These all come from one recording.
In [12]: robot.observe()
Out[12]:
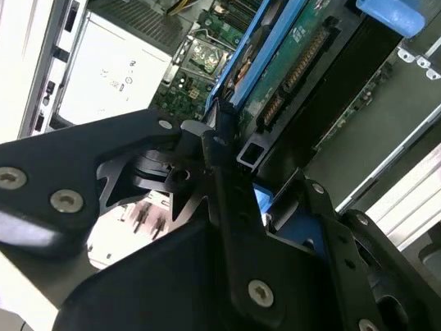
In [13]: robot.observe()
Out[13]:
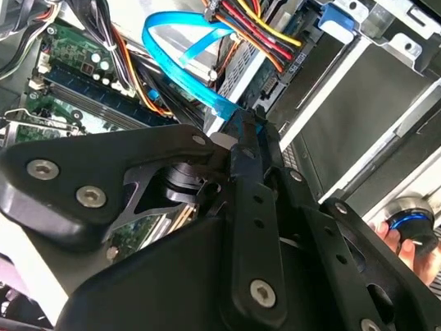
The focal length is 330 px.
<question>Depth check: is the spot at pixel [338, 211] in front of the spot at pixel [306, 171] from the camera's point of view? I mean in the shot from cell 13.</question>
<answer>yes</answer>
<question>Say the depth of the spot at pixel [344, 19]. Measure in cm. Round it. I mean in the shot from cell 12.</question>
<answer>10 cm</answer>
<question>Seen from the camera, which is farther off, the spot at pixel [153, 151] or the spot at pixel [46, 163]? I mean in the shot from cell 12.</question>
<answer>the spot at pixel [153, 151]</answer>
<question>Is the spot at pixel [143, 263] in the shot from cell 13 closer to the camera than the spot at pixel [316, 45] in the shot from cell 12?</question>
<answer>yes</answer>
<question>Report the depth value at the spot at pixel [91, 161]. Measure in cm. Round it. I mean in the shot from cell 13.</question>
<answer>8 cm</answer>
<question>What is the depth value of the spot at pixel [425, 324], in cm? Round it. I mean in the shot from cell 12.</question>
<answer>8 cm</answer>
